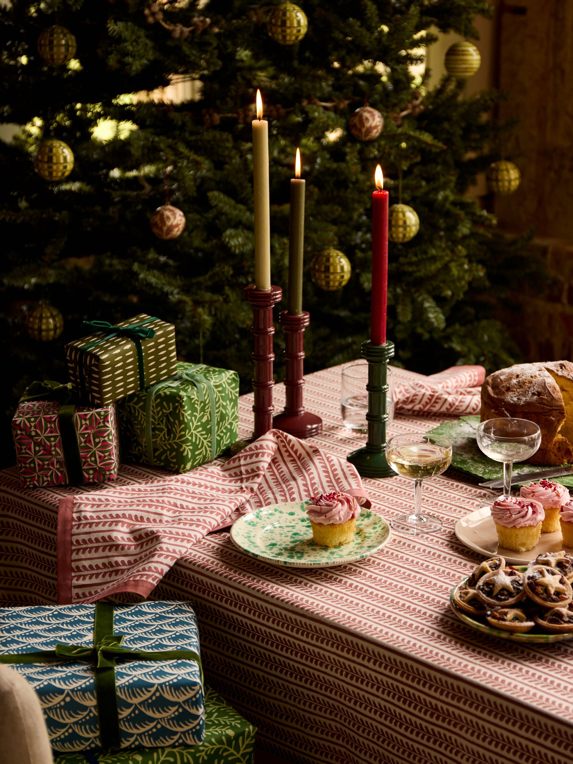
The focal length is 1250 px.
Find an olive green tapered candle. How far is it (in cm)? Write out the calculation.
Pixel: (296, 242)
Edges: (296, 314), (297, 149)
Size in the image = sqrt((297 - 296)^2 + (314 - 149)^2) = 165 px
Real size ≈ 26.0 cm
Distance from the camera = focal length * real size / size in the image = 1250 * 26.0 / 165 = 197.0 cm
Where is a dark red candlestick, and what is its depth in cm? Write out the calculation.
Pixel: (263, 354)
Edges: (261, 290), (263, 434)
Size in the image = sqrt((263 - 261)^2 + (434 - 290)^2) = 144 px
Real size ≈ 22.7 cm
Distance from the camera = focal length * real size / size in the image = 1250 * 22.7 / 144 = 197.0 cm
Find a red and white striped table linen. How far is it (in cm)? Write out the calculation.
Pixel: (179, 512)
Edges: (58, 561), (342, 457)
Size in the image = sqrt((342 - 58)^2 + (561 - 457)^2) = 302 px
Real size ≈ 43.1 cm
Distance from the camera = focal length * real size / size in the image = 1250 * 43.1 / 302 = 178.4 cm
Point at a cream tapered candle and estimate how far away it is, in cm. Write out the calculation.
Pixel: (260, 200)
Edges: (259, 90), (262, 289)
Size in the image = sqrt((262 - 259)^2 + (289 - 90)^2) = 199 px
Real size ≈ 30.7 cm
Distance from the camera = focal length * real size / size in the image = 1250 * 30.7 / 199 = 192.8 cm
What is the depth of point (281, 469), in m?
1.90
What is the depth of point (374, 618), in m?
1.53
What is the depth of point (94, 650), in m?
1.52
